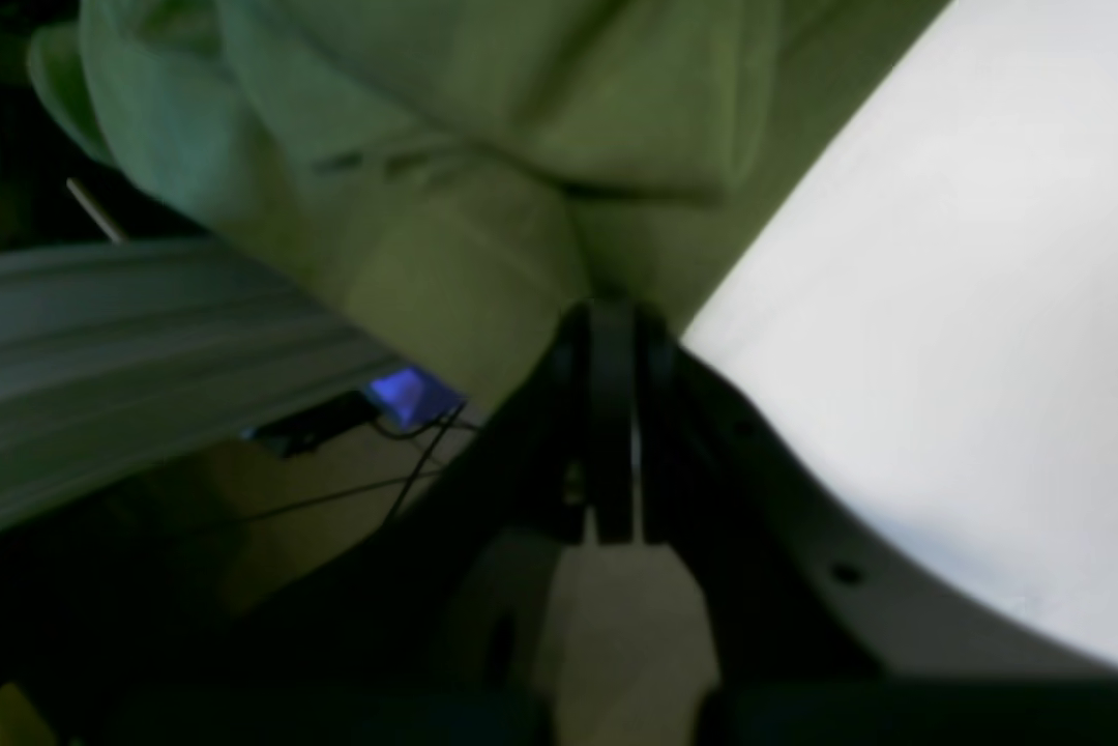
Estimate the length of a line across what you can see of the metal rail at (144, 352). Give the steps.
True size: about 7.5 cm
Edge pixels: (101, 244), (185, 453)
Size in pixels = sqrt((185 - 101)^2 + (453 - 244)^2) = 225 px
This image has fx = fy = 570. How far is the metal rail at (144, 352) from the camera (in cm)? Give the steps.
Depth = focal length * true size / size in pixels = 570 * 7.5 / 225 = 19.0 cm
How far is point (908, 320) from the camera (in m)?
0.15
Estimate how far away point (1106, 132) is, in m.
0.12
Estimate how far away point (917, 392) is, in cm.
15.0
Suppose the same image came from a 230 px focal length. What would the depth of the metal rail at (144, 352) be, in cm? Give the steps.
Depth = focal length * true size / size in pixels = 230 * 7.5 / 225 = 7.7 cm
